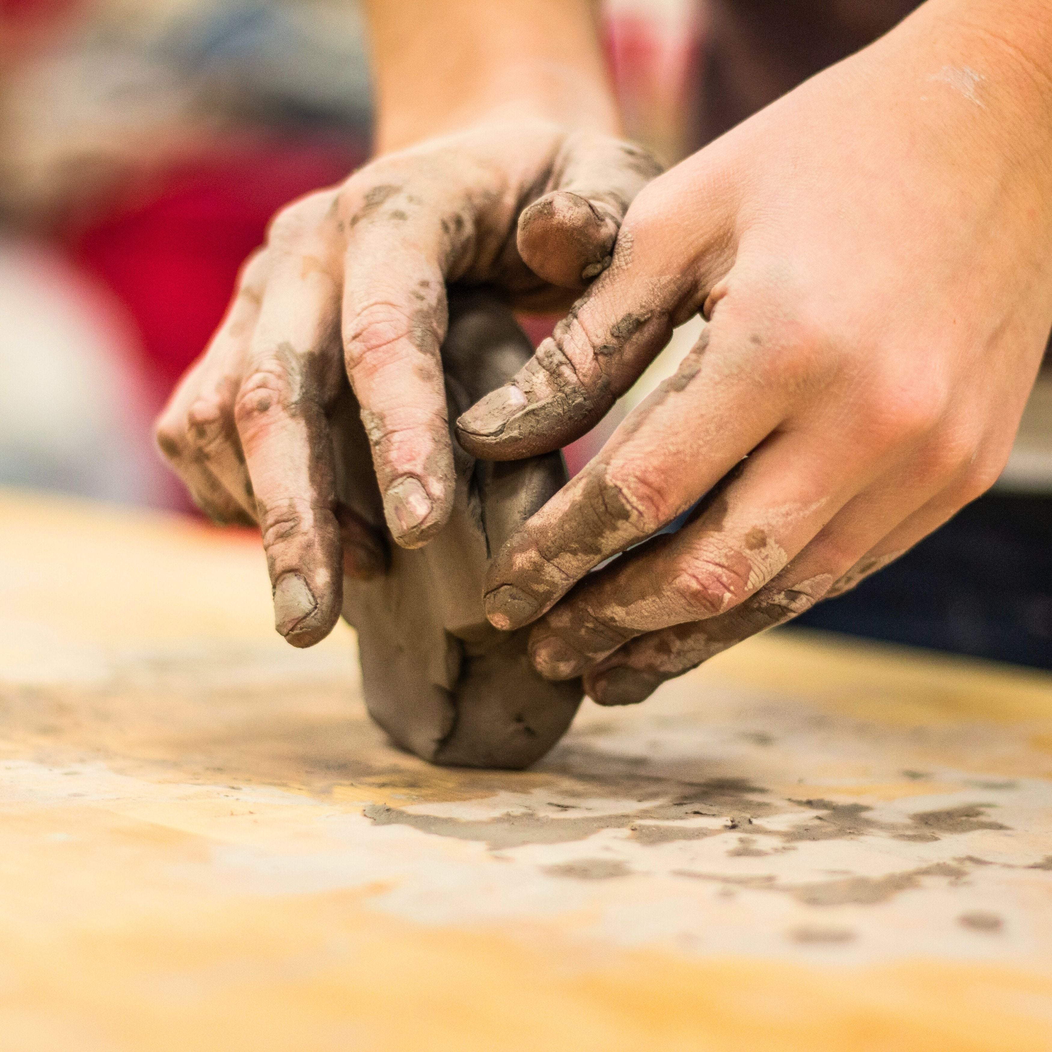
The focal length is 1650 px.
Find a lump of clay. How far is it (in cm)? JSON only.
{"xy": [442, 582], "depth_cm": 37.6}
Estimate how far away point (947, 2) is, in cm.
36.6
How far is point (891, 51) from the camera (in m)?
0.360
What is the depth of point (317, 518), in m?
0.366
